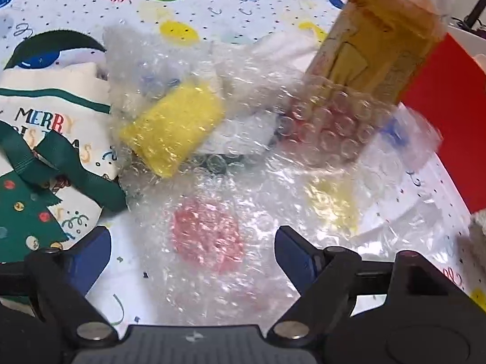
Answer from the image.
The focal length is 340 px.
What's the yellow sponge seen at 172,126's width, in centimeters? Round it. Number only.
4
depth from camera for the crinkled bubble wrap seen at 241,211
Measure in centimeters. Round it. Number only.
21
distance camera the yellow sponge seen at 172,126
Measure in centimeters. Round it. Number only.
21
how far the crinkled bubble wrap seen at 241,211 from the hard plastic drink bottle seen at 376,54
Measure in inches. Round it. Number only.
5
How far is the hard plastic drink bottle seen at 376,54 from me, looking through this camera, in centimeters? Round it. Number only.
16
